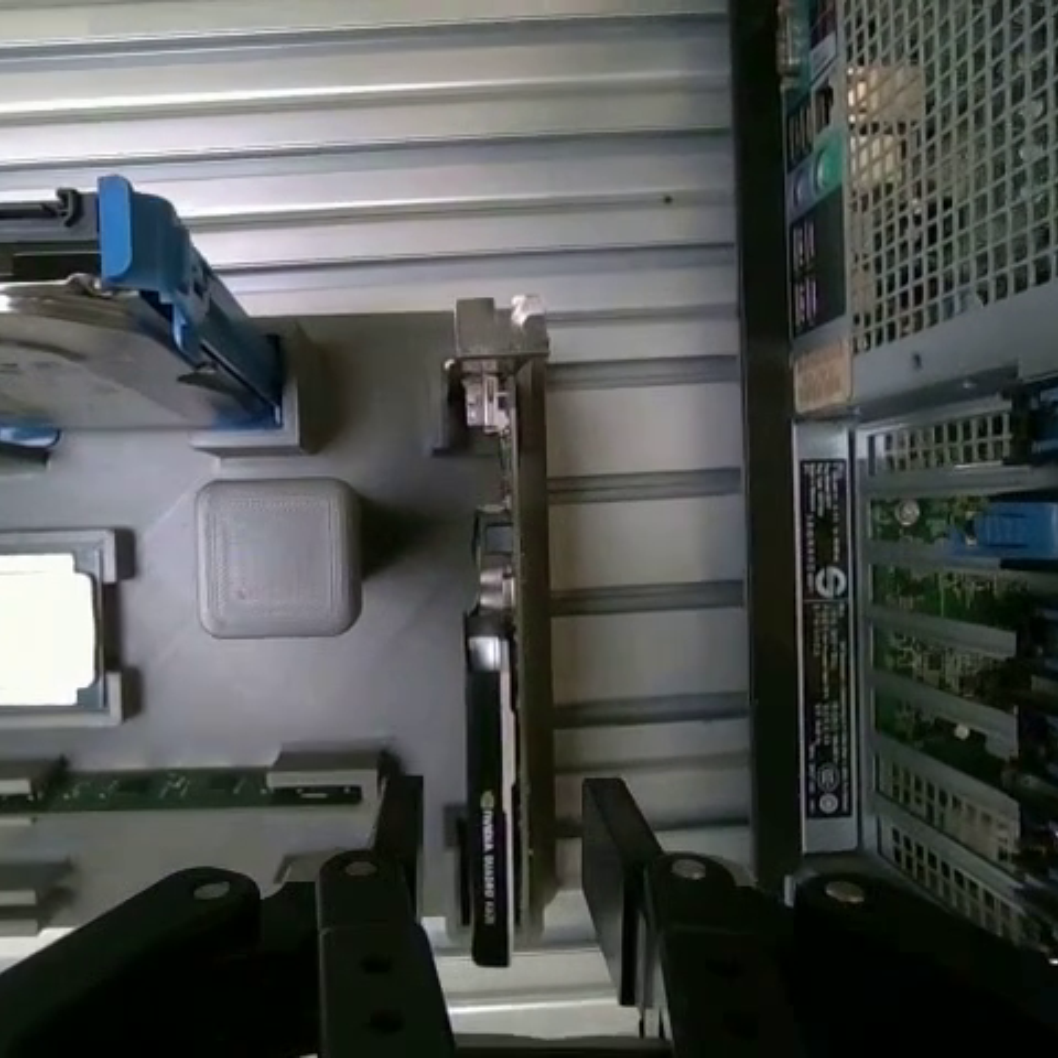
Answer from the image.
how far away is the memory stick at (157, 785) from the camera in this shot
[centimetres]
28.4 cm.
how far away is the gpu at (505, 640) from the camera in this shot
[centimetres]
22.2 cm.
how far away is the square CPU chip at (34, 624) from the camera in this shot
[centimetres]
28.0 cm.
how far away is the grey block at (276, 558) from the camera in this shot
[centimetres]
15.6 cm.
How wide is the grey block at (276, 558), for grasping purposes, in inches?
1.2 in.
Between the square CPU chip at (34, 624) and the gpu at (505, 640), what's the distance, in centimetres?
16.0 cm.
